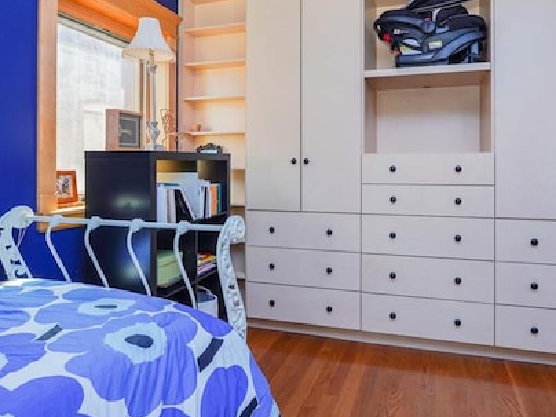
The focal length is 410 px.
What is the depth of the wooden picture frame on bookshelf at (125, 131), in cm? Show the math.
Edges: (123, 109), (123, 149)
Actual size: about 22.6 cm
Apparent size = 149 - 109 = 40 px
Distance from the camera = focal length * actual size / apparent size = 410 * 22.6 / 40 = 231.7 cm
